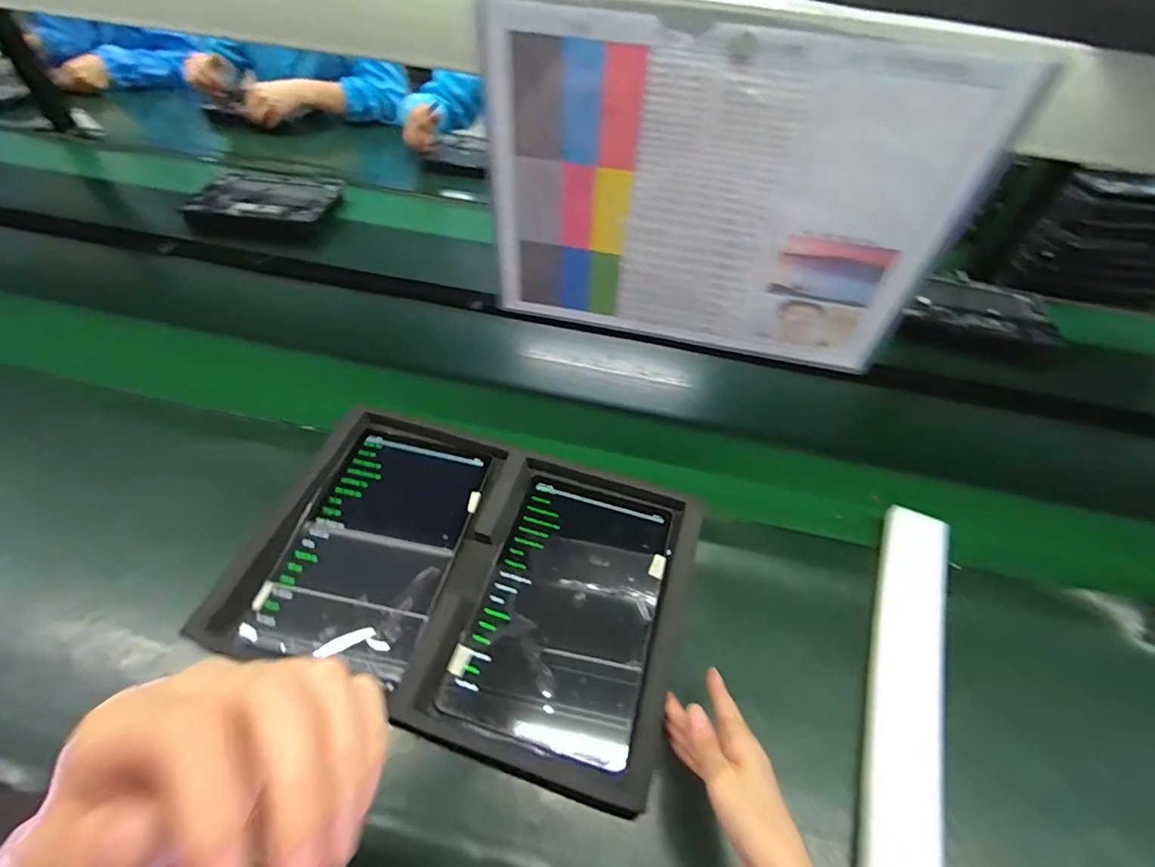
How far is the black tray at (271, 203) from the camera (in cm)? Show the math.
Opposite edges: (184, 201), (336, 213)
Actual size ~ 29.6 cm
Size in the image = sqrt((336 - 184)**2 + (213 - 201)**2) = 152 px
Focal length ~ 510 px
Distance from the camera = focal length * actual size / size in the image = 510 * 29.6 / 152 = 99.3 cm
